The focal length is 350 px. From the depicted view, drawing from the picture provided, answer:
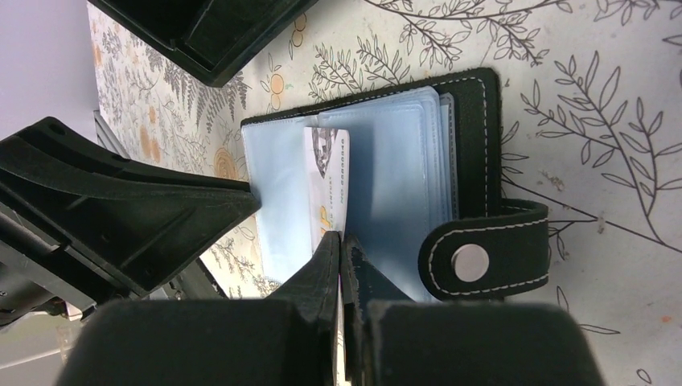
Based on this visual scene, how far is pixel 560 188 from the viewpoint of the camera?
0.100m

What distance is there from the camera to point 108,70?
486 millimetres

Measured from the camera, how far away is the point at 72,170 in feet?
0.555

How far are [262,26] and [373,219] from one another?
9.2cm

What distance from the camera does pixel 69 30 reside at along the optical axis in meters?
0.546

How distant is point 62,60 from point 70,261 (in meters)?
0.556

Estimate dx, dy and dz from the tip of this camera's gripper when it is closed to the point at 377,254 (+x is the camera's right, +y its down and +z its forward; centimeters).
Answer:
(1.5, 0.7, 0.1)

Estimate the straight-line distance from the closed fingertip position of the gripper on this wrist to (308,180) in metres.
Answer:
0.037

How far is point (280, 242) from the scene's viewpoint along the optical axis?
0.676ft

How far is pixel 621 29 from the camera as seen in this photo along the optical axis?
0.084 metres

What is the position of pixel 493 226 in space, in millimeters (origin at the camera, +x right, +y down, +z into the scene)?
(36, 7, 83)

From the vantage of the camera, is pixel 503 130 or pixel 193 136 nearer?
pixel 503 130

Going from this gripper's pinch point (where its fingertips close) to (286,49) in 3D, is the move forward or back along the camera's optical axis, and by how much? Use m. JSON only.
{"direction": "forward", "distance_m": 0.031}

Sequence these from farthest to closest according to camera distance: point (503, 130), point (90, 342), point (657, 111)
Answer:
point (503, 130) > point (657, 111) > point (90, 342)

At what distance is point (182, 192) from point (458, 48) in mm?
153

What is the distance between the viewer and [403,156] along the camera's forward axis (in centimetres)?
13.2

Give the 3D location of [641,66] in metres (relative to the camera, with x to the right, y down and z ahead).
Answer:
(0.071, -0.031, 0.082)

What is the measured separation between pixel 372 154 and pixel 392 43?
0.142ft

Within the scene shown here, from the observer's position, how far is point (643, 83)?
0.083 meters

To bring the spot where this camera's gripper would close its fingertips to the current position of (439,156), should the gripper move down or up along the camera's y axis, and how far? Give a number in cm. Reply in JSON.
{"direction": "up", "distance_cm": 3.2}

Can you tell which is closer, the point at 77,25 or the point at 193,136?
the point at 193,136

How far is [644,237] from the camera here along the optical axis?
88 millimetres

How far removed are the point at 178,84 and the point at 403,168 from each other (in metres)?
0.251

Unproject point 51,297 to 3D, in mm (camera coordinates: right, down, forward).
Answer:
(-164, 56, 192)

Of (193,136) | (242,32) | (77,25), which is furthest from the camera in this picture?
(77,25)

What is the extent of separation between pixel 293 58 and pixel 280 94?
0.022 m

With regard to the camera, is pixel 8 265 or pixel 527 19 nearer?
pixel 527 19
